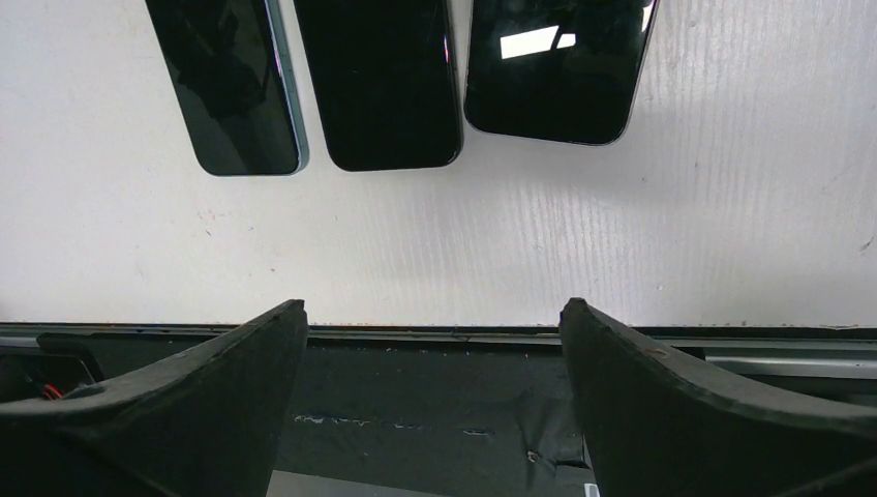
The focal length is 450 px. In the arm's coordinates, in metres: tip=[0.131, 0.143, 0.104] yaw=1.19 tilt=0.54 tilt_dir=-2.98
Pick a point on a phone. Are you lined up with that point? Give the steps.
Phone: pixel (555, 49)
Going straight down, the gripper lands at: (489, 216)
Gap right in the picture: about 0.026 m
Gap up in the picture: about 0.078 m
Picture right, in the arm's axes = (cos(yaw), sin(yaw)) = (cos(1.19), sin(1.19)) = (0.372, 0.928)
Picture up, in the arm's axes = (-sin(yaw), cos(yaw)) = (-0.928, 0.372)
Move = gap right * picture right + gap up * picture up = 0.026 * (0.372, 0.928) + 0.078 * (-0.928, 0.372) = (-0.063, 0.053) m
New position = tip + move = (0.131, 0.143) + (-0.063, 0.053) = (0.068, 0.196) m
Distance to move = sqrt((-0.063)^2 + 0.053^2) = 0.082 m
Lined up (within 0.02 m)? 0.082 >= 0.02, so no
